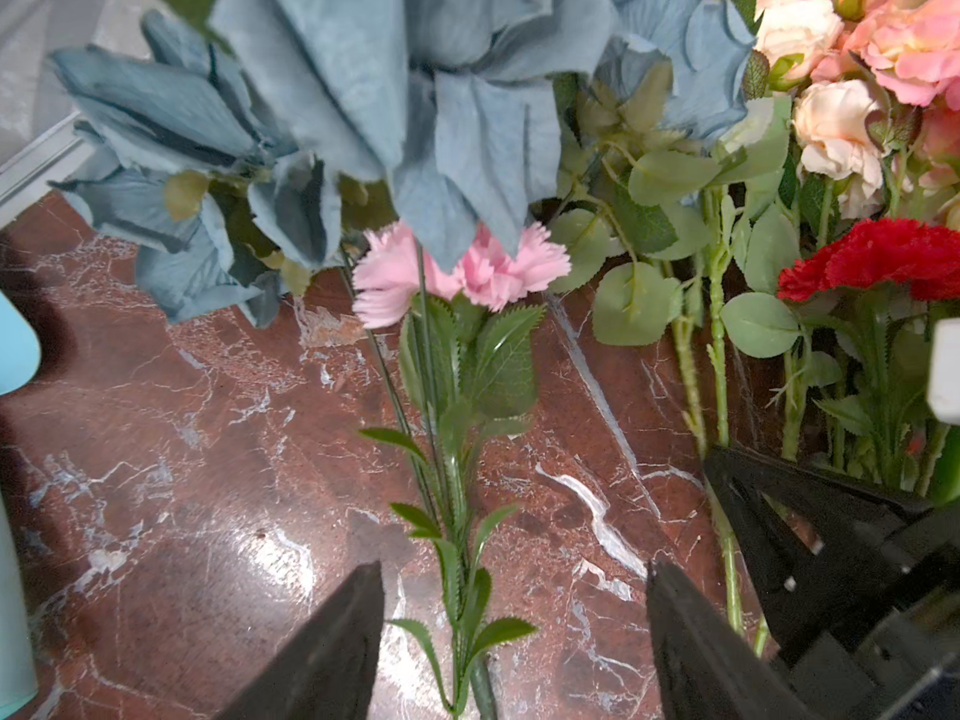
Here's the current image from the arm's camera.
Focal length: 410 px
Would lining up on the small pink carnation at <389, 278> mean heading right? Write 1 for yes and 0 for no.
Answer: 0
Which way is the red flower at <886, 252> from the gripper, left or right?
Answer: right
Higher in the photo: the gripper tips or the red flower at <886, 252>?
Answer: the red flower at <886, 252>
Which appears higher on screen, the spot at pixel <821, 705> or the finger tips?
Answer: the finger tips
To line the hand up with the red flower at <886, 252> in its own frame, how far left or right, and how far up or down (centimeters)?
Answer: right 16.2 / up 4.6
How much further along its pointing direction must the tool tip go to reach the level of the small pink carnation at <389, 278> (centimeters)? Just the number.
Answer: 6.4
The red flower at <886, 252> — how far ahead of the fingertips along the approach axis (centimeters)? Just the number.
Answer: 11.4
